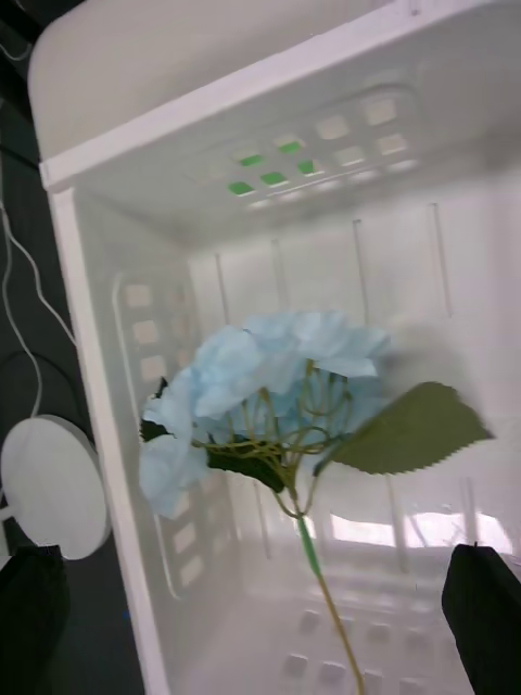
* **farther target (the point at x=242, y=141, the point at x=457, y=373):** The point at x=457, y=373.
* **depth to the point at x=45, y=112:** 39.5 cm.
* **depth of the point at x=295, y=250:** 30.7 cm.
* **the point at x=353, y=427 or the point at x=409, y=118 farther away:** The point at x=353, y=427.
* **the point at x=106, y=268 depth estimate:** 26.6 cm.
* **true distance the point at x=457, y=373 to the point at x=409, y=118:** 15.5 cm.
